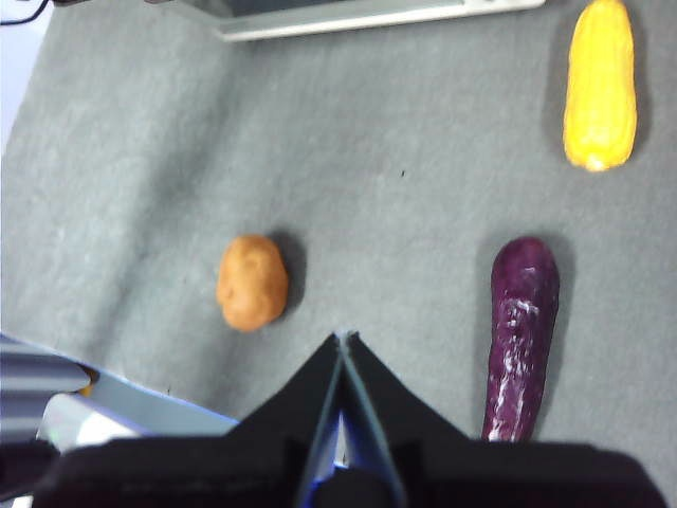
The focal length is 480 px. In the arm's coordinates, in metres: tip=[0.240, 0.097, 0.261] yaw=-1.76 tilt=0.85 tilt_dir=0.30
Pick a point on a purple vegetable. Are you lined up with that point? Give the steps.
Purple vegetable: at (525, 277)
Spot straight below the gripper: (500, 394)
Gap right in the image ~ 0.026 m
Gap up in the image ~ 0.073 m
Image right, in the arm's axes = (cos(yaw), sin(yaw)) = (cos(-1.76), sin(-1.76)) = (-0.188, -0.982)
Image up, in the arm's axes = (-sin(yaw), cos(yaw)) = (0.982, -0.188)
Move = gap right * image right + gap up * image up = 0.026 * (-0.188, -0.982) + 0.073 * (0.982, -0.188) = (0.067, -0.039) m
Goal = tip + move = (0.240, 0.097) + (0.067, -0.039) = (0.307, 0.058) m
Length of the move = sqrt(0.067**2 + (-0.039)**2) = 0.078 m
Lined up (within 0.02 m)? 0.078 >= 0.02, so no
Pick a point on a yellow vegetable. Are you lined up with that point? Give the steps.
Yellow vegetable: at (600, 115)
Spot straight below the gripper: (500, 394)
Gap right in the image ~ 0.086 m
Gap up in the image ~ 0.177 m
Image right, in the arm's axes = (cos(yaw), sin(yaw)) = (cos(-1.76), sin(-1.76)) = (-0.188, -0.982)
Image up, in the arm's axes = (-sin(yaw), cos(yaw)) = (0.982, -0.188)
Move = gap right * image right + gap up * image up = 0.086 * (-0.188, -0.982) + 0.177 * (0.982, -0.188) = (0.158, -0.118) m
Goal = tip + move = (0.240, 0.097) + (0.158, -0.118) = (0.398, -0.021) m
Length of the move = sqrt(0.158**2 + (-0.118)**2) = 0.197 m
Lined up (within 0.02 m)? 0.197 >= 0.02, so no
